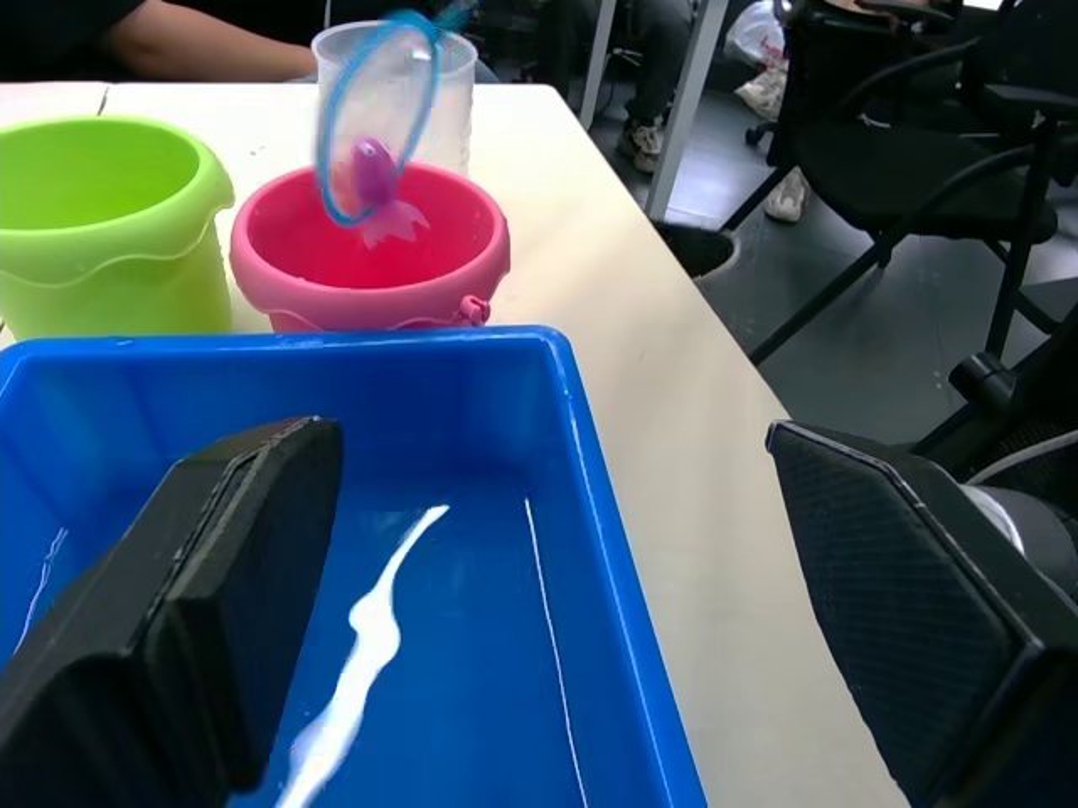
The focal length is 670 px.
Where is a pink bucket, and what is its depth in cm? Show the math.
Location: (290, 278)
Edges: (231, 254), (507, 241)
Apparent size = sqrt((507 - 231)^2 + (254 - 241)^2) = 276 px
True size: about 10.6 cm
Distance = focal length * true size / apparent size = 670 * 10.6 / 276 = 25.7 cm
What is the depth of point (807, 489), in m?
0.086
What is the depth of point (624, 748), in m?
0.160
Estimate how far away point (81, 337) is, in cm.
23.1
